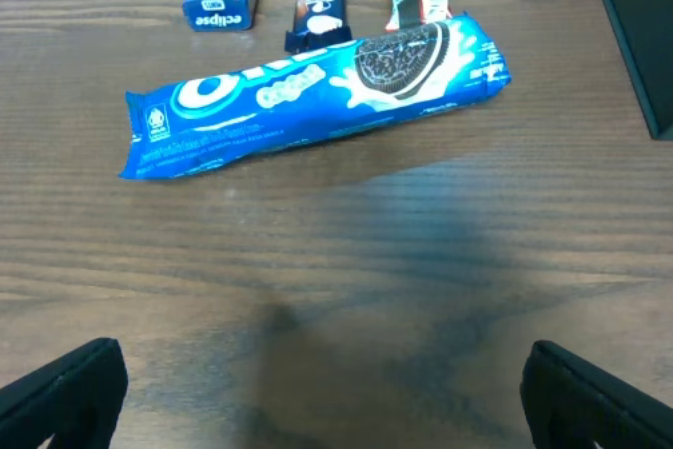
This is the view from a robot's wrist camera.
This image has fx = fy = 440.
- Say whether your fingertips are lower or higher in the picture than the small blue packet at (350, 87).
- The fingertips are lower in the picture.
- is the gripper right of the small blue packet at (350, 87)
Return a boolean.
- false
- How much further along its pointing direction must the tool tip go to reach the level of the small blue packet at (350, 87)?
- About 126 mm along the axis.
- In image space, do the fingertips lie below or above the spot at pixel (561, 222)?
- The fingertips appear below the spot at pixel (561, 222) in the photo.
